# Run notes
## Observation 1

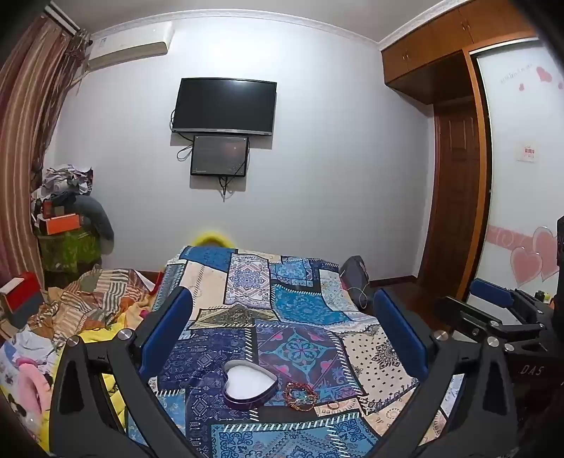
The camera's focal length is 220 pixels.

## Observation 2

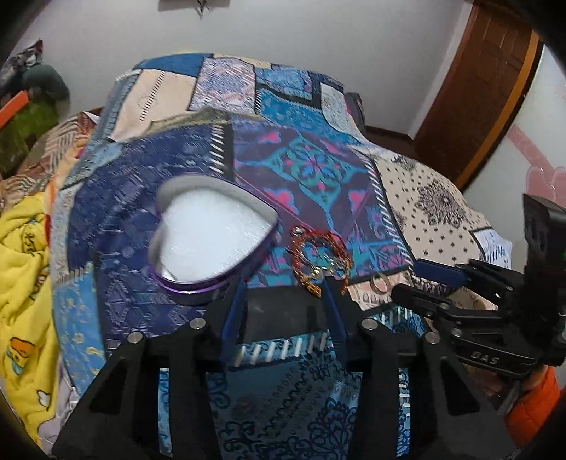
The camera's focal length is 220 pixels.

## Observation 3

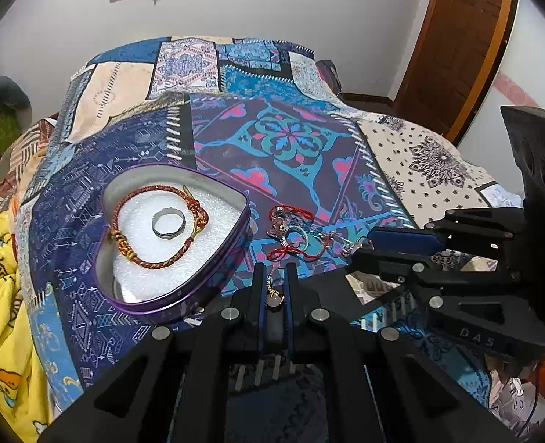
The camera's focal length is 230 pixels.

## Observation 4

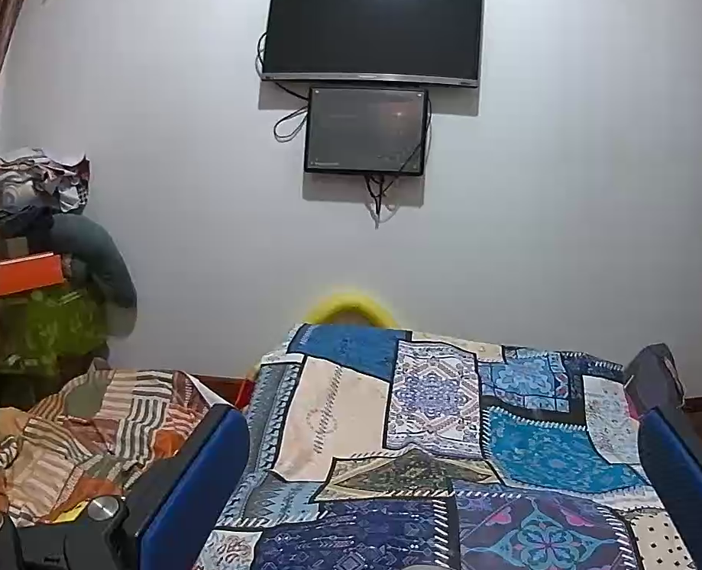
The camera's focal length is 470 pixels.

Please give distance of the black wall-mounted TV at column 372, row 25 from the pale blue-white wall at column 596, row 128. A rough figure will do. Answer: 0.9 m
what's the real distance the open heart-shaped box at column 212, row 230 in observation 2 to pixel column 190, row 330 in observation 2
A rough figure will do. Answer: 0.1 m
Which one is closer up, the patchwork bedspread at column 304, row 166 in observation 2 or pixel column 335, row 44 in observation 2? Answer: the patchwork bedspread at column 304, row 166 in observation 2
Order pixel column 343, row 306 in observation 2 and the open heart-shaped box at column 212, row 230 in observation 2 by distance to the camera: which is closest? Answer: pixel column 343, row 306 in observation 2
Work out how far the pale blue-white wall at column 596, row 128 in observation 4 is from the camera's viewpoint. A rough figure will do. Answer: 1.5 m
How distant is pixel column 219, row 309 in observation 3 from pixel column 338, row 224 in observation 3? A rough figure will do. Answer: 0.1 m
